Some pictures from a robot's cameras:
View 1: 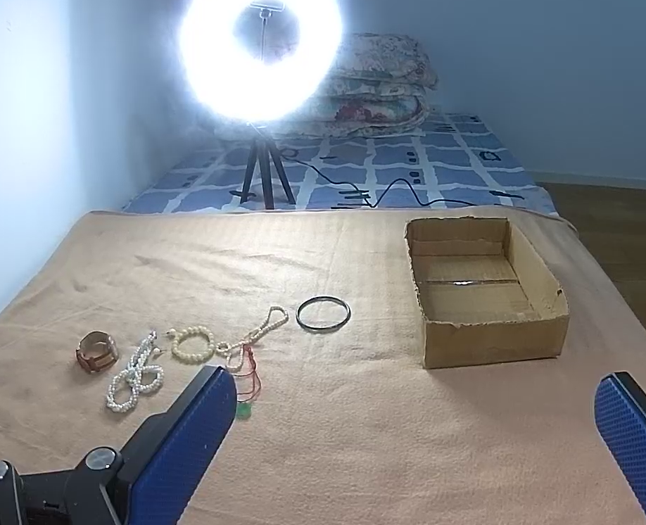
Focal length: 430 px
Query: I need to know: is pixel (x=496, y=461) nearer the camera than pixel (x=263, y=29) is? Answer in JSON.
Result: {"result": true}
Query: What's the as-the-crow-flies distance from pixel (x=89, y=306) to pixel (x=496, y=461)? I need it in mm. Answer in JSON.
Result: {"result_mm": 583}
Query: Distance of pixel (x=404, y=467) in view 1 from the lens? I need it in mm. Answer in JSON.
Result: {"result_mm": 355}
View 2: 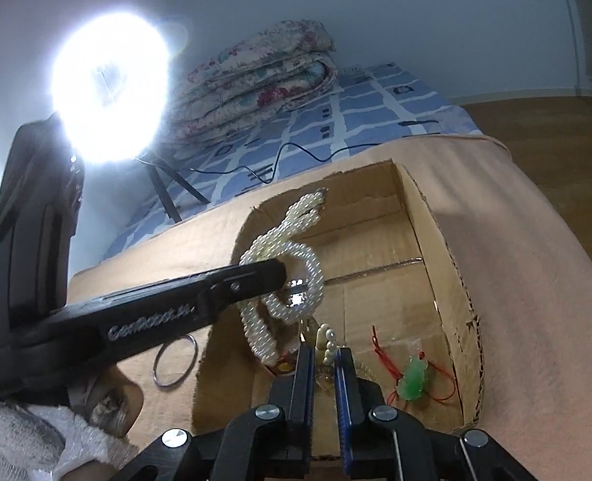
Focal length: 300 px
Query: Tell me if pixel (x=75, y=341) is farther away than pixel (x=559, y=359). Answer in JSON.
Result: {"result": false}
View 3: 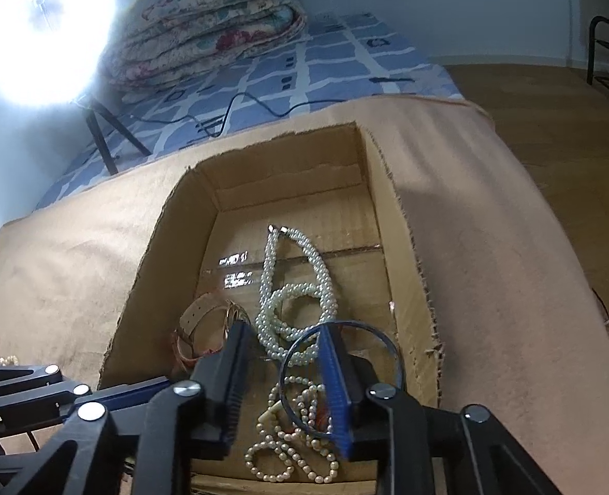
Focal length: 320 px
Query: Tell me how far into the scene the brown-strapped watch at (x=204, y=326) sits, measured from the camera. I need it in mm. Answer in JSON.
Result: {"result_mm": 227}
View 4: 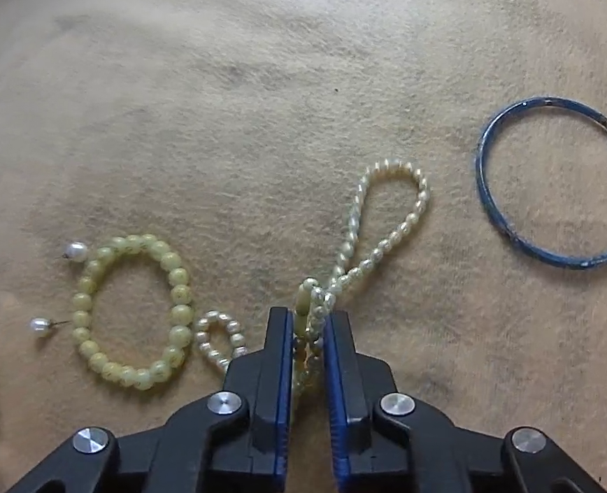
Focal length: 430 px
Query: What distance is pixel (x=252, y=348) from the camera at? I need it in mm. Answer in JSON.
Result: {"result_mm": 140}
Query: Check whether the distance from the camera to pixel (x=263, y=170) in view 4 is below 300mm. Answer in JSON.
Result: {"result": true}
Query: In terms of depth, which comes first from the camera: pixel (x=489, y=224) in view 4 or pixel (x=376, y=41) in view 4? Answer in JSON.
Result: {"result": "pixel (x=489, y=224) in view 4"}
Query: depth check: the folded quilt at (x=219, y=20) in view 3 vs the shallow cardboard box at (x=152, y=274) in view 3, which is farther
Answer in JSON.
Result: {"result": "folded quilt"}
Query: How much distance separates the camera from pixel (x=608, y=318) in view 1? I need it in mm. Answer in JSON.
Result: {"result_mm": 496}
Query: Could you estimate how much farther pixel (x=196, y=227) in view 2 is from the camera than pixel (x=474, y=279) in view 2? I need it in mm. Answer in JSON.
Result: {"result_mm": 294}
